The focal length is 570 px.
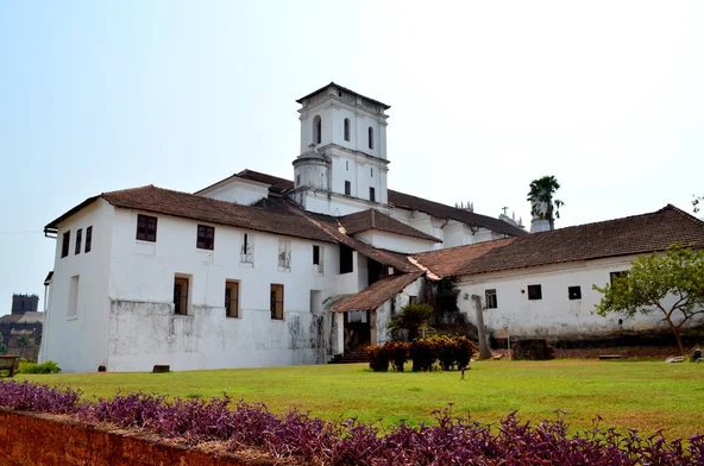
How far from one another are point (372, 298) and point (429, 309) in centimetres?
283

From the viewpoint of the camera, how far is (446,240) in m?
46.1

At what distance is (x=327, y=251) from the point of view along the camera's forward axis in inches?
1211

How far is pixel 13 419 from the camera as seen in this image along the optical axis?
6345 mm

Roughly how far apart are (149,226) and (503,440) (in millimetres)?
23321

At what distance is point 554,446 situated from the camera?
2593 millimetres

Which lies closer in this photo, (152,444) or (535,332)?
(152,444)

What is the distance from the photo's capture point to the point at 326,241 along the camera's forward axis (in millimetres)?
30534

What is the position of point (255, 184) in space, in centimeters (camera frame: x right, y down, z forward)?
(-610, -303, 3617)

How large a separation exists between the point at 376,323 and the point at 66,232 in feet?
51.2

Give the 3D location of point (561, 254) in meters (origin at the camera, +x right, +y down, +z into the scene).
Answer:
(9.26, 0.97, 25.32)

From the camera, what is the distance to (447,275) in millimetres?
28926

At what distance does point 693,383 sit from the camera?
27.7 feet

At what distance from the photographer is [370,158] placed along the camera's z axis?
43347mm

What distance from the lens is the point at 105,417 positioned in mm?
5015

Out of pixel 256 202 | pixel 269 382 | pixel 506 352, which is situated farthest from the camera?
pixel 256 202

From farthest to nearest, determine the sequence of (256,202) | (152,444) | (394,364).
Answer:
(256,202), (394,364), (152,444)

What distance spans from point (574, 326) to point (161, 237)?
17886mm

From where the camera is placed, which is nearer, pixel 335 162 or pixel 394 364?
pixel 394 364

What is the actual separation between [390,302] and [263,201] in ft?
44.5

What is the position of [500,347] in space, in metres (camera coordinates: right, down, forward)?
(6.79, 5.26, 26.32)

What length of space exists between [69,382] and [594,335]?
19425 millimetres

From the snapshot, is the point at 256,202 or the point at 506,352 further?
the point at 256,202
